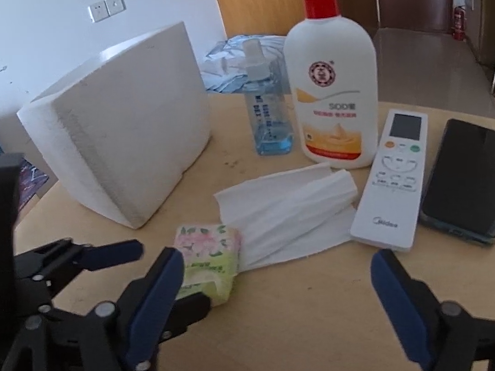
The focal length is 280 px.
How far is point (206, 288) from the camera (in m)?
0.181
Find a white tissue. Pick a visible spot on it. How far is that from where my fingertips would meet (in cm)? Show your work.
Where the fingertips would meet: at (278, 253), depth: about 12.9 cm
White tissue: at (290, 215), depth: about 22.5 cm
Forward = object depth - fingertip depth = 22.5 - 12.9 = 9.6 cm
Right of the fingertips: about 1.0 cm
Down from the fingertips: about -0.5 cm
Straight-line distance = sqrt(forward^2 + right^2 + down^2) = sqrt(9.6^2 + 1.0^2 + (-0.5)^2) = 9.7 cm
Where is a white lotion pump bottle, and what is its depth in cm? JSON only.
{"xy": [328, 51], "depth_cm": 19.9}
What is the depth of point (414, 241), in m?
0.201
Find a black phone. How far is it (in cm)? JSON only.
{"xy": [463, 202], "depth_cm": 19.9}
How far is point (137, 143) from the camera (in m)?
0.251
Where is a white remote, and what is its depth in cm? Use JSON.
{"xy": [386, 216], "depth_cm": 20.2}
